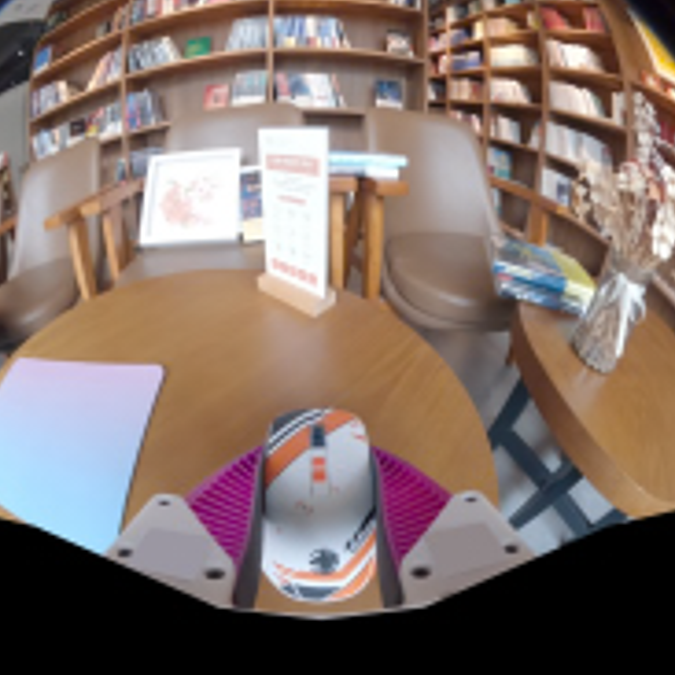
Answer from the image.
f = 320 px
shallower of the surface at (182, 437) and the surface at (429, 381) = surface at (182, 437)
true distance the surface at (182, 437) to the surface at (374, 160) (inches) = 24.6
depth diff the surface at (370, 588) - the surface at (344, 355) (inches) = -6.9
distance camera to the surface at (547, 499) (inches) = 14.3
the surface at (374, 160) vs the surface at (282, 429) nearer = surface at (282, 429)
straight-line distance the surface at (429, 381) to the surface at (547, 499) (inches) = 12.4
